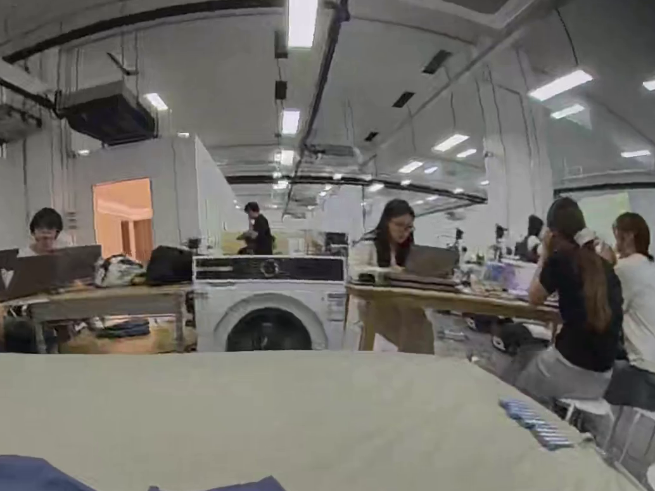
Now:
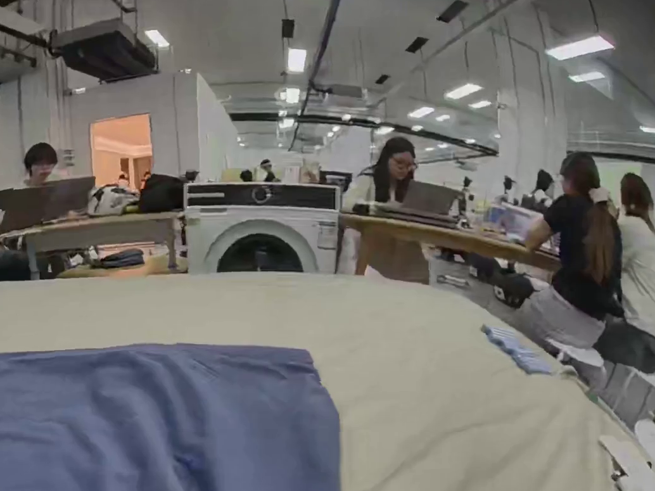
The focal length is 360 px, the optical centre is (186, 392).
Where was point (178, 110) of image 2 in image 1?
[177, 174]
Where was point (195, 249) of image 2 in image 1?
[204, 324]
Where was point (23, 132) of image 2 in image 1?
[28, 192]
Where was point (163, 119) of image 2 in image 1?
[163, 183]
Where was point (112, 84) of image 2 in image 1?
[114, 147]
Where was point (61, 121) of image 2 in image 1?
[65, 183]
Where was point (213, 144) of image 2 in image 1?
[212, 208]
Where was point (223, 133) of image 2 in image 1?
[221, 197]
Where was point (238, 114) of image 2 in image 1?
[234, 177]
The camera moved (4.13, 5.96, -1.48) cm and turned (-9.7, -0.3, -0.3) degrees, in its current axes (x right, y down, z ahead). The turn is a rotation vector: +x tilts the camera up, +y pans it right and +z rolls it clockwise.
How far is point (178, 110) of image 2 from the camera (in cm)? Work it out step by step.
In image 1: (177, 174)
Lens distortion: too large to triangulate
Estimated depth ≈ 478.5 cm
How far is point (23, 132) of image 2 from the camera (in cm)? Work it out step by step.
In image 1: (28, 192)
Lens distortion: too large to triangulate
Estimated depth ≈ 467.5 cm
